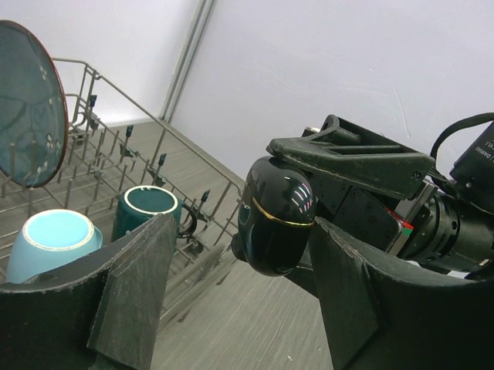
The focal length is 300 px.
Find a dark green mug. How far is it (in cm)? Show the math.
Location: (141, 202)
Edges: (116, 214), (191, 209)
Apparent size = √((191 - 116)² + (214 - 209)²) = 75 px
Physical size ≈ 10.4 cm
Distance from the camera = focal length × physical size / apparent size = 300 × 10.4 / 75 = 41.6 cm
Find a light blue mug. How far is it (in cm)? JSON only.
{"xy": [57, 237], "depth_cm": 26.8}
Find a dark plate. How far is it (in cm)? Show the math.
Location: (33, 105)
Edges: (34, 36), (34, 186)
Apparent size = 186 - 36 = 150 px
Physical size ≈ 18.8 cm
Distance from the camera = focal length × physical size / apparent size = 300 × 18.8 / 150 = 37.6 cm
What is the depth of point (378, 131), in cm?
67.0
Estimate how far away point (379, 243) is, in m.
0.167
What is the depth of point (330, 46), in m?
0.672
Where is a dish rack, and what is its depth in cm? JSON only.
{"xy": [109, 159], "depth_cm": 55.8}
